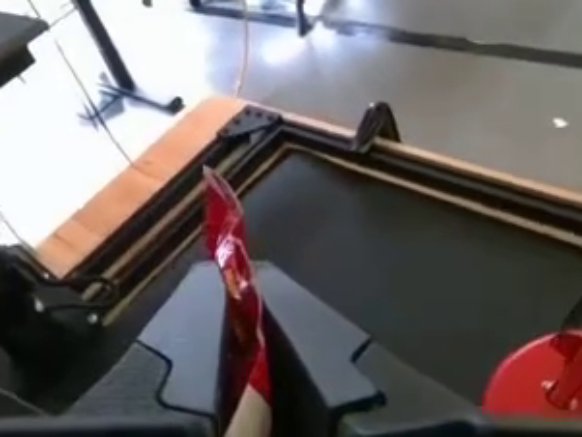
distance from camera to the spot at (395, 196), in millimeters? The spot at (395, 196) sits about 653 mm away.
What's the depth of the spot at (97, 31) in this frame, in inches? The spot at (97, 31) sits about 104.5 in away.
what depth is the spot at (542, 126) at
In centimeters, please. I'd estimate 192.4 cm.
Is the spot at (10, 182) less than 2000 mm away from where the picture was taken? No.
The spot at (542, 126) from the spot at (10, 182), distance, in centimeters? Around 200.9 cm.
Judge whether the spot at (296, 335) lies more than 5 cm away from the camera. Yes.
